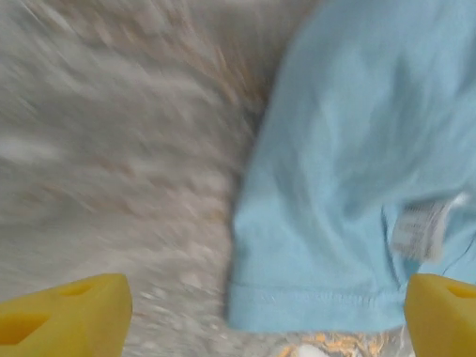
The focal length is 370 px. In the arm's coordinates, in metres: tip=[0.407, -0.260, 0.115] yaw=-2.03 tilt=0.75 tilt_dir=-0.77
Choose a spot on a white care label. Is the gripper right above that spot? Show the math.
White care label: pixel (419, 231)
Where the gripper would land: (213, 275)
Error right in the image ≈ 0.101 m
Error up in the image ≈ 0.021 m
Image right, in the arm's axes = (cos(yaw), sin(yaw)) = (cos(-2.03), sin(-2.03)) = (-0.443, -0.896)
Image up, in the arm's axes = (-sin(yaw), cos(yaw)) = (0.896, -0.443)
Move = error right × image right + error up × image up = 0.101 × (-0.443, -0.896) + 0.021 × (0.896, -0.443) = (-0.026, -0.100) m
Goal = tip + move = (0.407, -0.260) + (-0.026, -0.100) = (0.381, -0.360) m
Distance to move = √((-0.026)² + (-0.100)²) = 0.103 m
Lined up (within 0.02 m)? 0.103 ≥ 0.02, so no
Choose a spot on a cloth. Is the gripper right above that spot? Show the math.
Cloth: pixel (414, 95)
Where the gripper would land: (213, 275)
Error right in the image ≈ 0.070 m
Error up in the image ≈ 0.073 m
Image right, in the arm's axes = (cos(yaw), sin(yaw)) = (cos(-2.03), sin(-2.03)) = (-0.443, -0.896)
Image up, in the arm's axes = (-sin(yaw), cos(yaw)) = (0.896, -0.443)
Move = error right × image right + error up × image up = 0.070 × (-0.443, -0.896) + 0.073 × (0.896, -0.443) = (0.034, -0.095) m
Goal = tip + move = (0.407, -0.260) + (0.034, -0.095) = (0.441, -0.355) m
Distance to move = √(0.034² + (-0.095)²) = 0.101 m
Lined up (within 0.02 m)? 0.101 ≥ 0.02, so no
